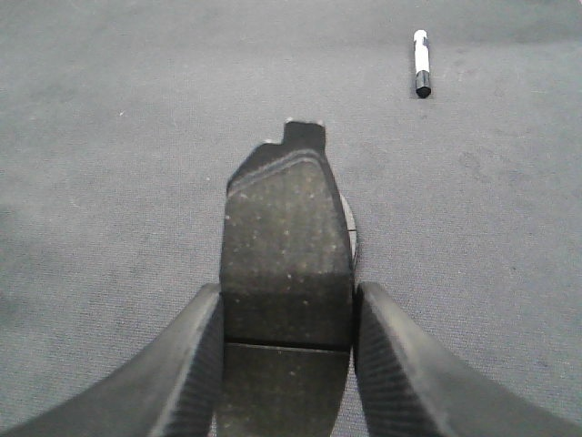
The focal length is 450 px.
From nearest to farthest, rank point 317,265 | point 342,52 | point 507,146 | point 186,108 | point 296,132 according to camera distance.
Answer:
point 317,265, point 296,132, point 507,146, point 186,108, point 342,52

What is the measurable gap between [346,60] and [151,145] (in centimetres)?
28.0

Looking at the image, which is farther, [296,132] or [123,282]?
[123,282]

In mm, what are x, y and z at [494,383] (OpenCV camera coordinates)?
(33, 29, 73)

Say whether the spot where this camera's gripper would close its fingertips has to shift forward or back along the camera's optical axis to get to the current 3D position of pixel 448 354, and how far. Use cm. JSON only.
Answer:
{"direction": "back", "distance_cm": 3.8}

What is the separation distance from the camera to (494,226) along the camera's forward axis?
405mm

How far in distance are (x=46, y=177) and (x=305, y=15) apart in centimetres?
44.3

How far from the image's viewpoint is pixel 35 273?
0.419 meters

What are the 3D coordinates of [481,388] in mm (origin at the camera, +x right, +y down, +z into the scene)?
(31, 30, 73)

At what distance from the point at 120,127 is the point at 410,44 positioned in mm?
400

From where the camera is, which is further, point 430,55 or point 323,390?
point 430,55

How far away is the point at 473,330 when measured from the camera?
13.53 inches

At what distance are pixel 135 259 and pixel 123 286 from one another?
0.092 feet

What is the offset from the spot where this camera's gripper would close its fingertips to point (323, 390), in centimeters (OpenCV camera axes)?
(0.9, 2.0, 0.2)

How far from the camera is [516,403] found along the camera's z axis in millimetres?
68

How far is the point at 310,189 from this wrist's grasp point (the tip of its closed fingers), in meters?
0.034

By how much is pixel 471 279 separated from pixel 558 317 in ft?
0.217

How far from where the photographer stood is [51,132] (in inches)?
22.09

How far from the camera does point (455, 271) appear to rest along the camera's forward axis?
14.89 inches

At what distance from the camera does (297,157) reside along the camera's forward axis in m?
0.131

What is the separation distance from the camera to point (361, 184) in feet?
1.487

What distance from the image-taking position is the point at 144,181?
1.598 ft

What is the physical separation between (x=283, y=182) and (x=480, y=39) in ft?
1.938

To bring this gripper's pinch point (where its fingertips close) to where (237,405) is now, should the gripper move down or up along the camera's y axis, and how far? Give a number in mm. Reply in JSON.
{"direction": "down", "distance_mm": 24}

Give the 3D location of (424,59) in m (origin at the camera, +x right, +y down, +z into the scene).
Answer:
(0.169, -0.182, 0.570)

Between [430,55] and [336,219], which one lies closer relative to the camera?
[336,219]

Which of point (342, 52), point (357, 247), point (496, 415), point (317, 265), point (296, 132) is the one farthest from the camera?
point (342, 52)
